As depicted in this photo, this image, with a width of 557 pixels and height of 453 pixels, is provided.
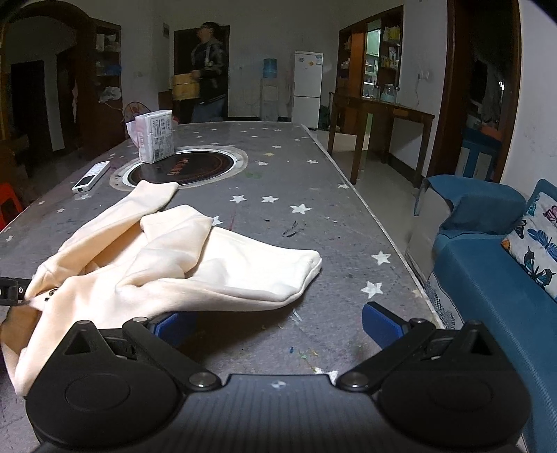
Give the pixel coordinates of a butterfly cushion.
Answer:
(536, 244)

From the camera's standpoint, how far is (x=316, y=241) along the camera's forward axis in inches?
11.87

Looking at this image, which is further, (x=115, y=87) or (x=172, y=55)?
(x=172, y=55)

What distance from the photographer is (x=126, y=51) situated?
2.74 metres

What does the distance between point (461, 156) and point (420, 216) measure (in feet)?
5.94

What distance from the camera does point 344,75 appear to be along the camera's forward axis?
386.2cm

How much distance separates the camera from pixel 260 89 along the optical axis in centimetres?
417.0

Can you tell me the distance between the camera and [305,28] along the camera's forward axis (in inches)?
138.19

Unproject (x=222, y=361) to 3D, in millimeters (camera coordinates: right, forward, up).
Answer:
(-41, 170, -87)

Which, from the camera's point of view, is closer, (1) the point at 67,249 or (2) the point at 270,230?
(1) the point at 67,249

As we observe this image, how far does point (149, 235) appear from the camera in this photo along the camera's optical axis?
26.7cm

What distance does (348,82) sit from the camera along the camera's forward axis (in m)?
3.80

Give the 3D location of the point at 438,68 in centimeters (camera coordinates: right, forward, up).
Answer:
(147.3, 163.1, 158.6)

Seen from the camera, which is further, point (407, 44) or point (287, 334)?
point (407, 44)

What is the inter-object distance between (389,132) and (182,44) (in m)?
3.91

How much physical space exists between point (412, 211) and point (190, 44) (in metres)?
4.58

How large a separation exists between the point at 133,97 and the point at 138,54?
74.1 centimetres

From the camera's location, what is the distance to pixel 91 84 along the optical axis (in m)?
2.38
